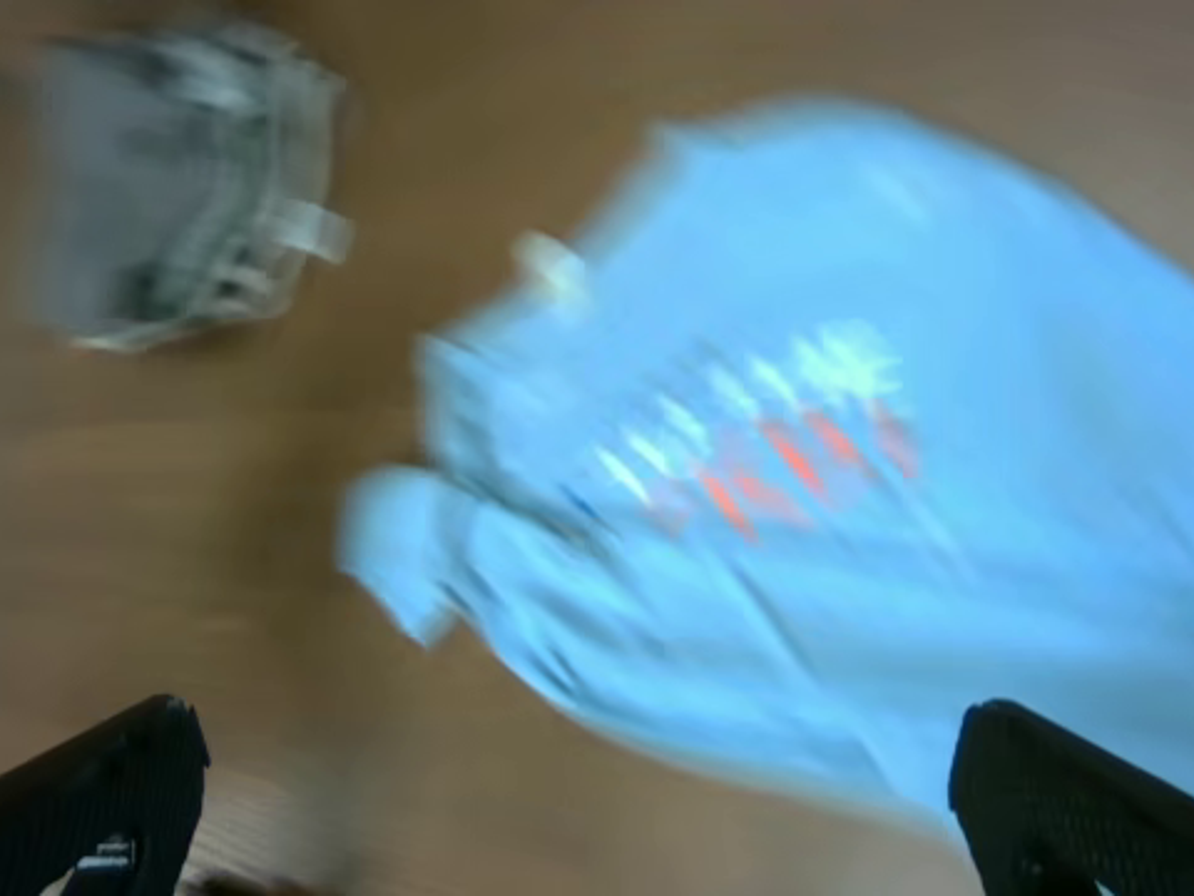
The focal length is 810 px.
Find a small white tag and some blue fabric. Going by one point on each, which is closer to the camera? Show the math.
Small white tag: pixel (317, 232), depth ≈ 64.4 cm
Blue fabric: pixel (1050, 521), depth ≈ 37.0 cm
Comparison: 37.0 < 64.4
Answer: blue fabric
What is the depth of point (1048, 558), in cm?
36.9
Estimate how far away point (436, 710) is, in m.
0.54
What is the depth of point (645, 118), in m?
0.50
